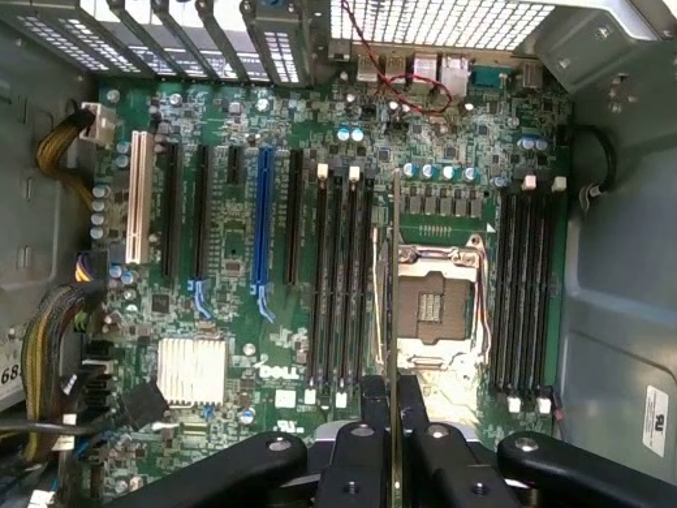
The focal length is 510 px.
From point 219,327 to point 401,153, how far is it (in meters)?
0.170

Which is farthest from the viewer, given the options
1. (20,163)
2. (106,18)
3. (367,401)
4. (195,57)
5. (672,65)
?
(195,57)

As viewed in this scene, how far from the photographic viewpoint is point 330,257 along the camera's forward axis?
1.130 feet

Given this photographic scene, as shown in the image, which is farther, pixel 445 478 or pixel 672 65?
pixel 672 65

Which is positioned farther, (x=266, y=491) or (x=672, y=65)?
(x=672, y=65)

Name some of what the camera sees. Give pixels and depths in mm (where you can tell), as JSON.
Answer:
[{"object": "ram", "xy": [399, 305]}, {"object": "CPU socket", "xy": [438, 310], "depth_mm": 347}]

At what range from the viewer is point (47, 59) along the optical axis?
29.4cm

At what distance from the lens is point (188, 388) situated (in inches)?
13.53

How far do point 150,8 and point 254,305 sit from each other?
18.9cm

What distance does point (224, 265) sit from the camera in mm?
347

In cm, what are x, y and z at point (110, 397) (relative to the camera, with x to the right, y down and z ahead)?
(-15.5, 9.8, 35.0)

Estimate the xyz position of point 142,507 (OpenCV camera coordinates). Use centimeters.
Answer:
(-3.1, 4.0, 8.1)

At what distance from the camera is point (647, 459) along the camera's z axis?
245 mm

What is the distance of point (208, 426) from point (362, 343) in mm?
119

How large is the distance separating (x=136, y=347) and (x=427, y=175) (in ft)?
0.747

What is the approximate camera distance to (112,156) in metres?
0.343

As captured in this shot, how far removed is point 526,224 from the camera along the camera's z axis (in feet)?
1.136

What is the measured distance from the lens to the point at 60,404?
0.281 meters
